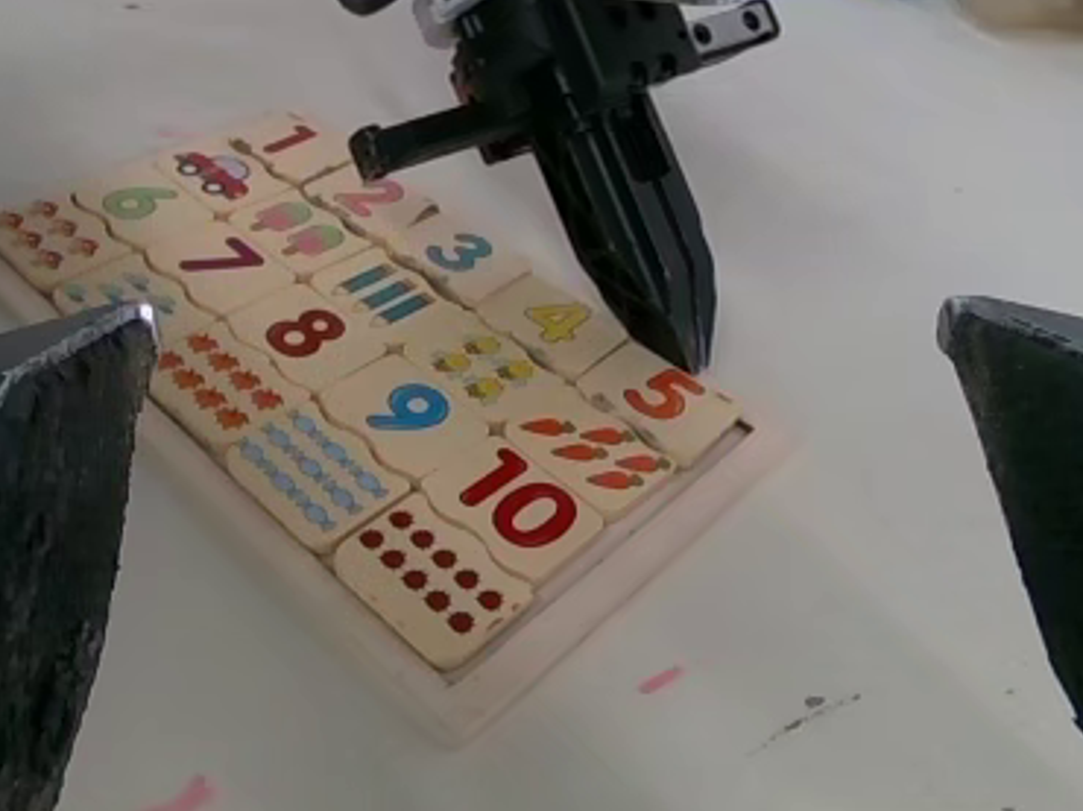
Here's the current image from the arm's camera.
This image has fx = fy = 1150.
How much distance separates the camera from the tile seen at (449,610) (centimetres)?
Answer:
23.3 centimetres
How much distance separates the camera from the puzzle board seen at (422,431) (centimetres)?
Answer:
27.1 centimetres
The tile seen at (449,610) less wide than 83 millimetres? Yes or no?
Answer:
yes
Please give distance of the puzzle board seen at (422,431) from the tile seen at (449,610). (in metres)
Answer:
0.050 metres
